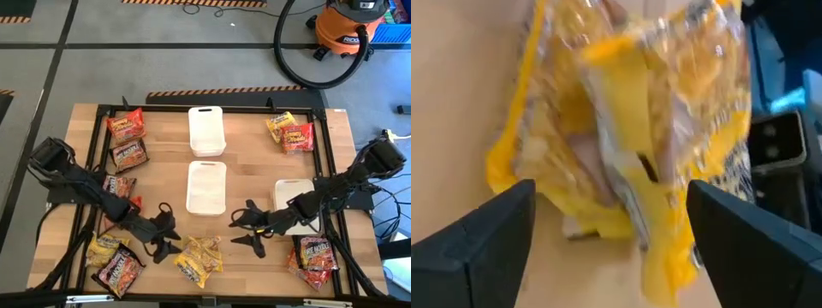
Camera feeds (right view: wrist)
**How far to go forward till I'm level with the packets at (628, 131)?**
About 25 millimeters, forward only.

